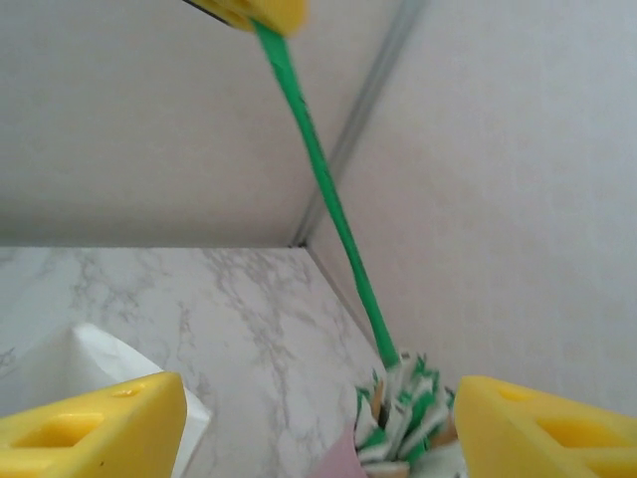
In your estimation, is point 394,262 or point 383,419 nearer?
point 383,419

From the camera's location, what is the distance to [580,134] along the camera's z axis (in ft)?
1.605

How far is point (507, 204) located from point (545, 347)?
0.665ft

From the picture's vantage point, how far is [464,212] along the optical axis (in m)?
0.626

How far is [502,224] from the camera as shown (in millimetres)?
574

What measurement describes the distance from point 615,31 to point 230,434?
68.7 centimetres

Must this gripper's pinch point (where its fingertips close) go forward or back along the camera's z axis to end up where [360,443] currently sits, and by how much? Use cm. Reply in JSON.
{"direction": "forward", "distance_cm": 28.6}

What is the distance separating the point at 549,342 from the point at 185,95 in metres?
0.658

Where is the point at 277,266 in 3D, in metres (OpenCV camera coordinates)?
(-0.088, 0.052, 0.840)

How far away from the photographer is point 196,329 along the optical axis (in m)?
0.626

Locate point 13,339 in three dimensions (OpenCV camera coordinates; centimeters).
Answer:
(-39.1, 12.4, 49.8)

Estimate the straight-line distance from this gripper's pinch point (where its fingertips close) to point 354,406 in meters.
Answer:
0.581

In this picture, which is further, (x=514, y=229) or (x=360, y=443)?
(x=514, y=229)

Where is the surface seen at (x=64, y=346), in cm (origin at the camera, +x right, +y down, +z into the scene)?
(-16.5, 6.8, 25.3)

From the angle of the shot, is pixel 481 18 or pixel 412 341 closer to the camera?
pixel 481 18

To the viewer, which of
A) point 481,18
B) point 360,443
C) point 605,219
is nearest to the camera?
point 360,443

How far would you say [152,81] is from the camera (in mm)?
605

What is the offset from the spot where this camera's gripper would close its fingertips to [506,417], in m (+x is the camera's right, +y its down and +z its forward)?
(0.033, -0.004, -0.023)

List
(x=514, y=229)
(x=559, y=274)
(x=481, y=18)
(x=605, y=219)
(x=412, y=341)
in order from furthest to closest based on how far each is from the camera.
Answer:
1. (x=412, y=341)
2. (x=481, y=18)
3. (x=514, y=229)
4. (x=559, y=274)
5. (x=605, y=219)

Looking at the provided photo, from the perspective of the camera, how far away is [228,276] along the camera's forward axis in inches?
29.79

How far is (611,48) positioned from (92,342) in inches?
24.20

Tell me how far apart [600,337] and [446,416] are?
0.778 feet

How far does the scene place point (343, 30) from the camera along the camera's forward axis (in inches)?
27.34

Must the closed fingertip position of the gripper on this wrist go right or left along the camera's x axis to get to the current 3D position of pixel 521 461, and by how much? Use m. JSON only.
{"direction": "right", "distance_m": 0.033}

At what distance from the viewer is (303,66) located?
0.705m

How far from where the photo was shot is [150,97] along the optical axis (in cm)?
61.9

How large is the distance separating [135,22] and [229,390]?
0.537 metres
